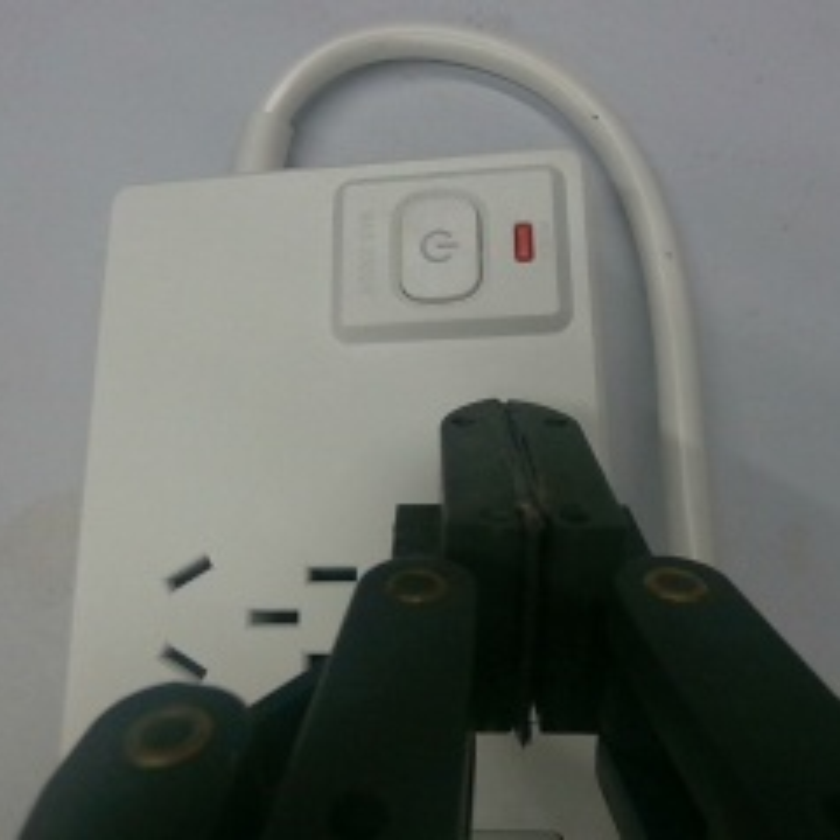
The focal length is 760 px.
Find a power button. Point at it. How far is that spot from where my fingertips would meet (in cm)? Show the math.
Where the fingertips would meet: at (496, 463), depth ≈ 11.2 cm
Power button: at (435, 218), depth ≈ 12.6 cm
Ahead = object depth - fingertip depth = 12.6 - 11.2 = 1.4 cm
Right of the fingertips ≈ -0.9 cm
Down from the fingertips ≈ -4.0 cm
Straight-line distance = sqrt(ahead^2 + right^2 + down^2) = sqrt(1.4^2 + (-0.9)^2 + (-4.0)^2) = 4.3 cm
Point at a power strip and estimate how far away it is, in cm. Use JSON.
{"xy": [337, 302], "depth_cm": 12.6}
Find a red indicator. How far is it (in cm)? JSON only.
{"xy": [523, 225], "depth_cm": 12.3}
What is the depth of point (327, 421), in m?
0.123
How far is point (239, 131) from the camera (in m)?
0.167
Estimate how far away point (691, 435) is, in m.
0.125
